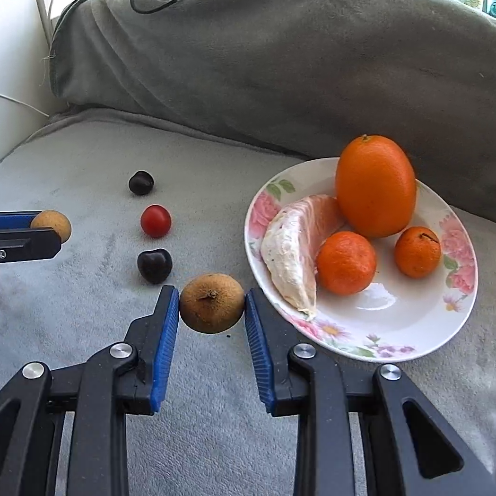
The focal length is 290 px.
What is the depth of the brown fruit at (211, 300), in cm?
12.1
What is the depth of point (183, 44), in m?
0.250
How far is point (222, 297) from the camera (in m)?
0.114
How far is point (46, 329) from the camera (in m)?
0.179
